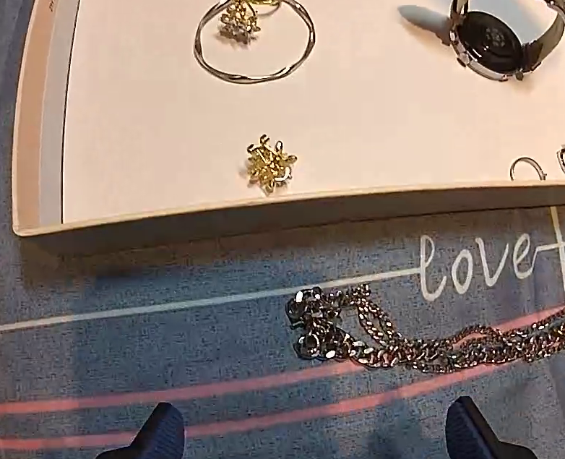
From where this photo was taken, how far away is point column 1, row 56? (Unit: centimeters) approx. 17.6 centimeters
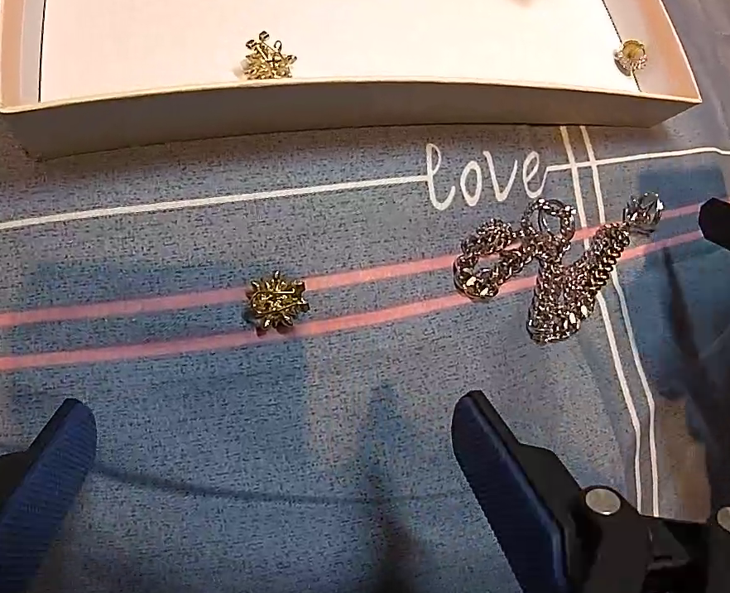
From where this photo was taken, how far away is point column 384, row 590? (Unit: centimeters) approx. 15.3 centimeters
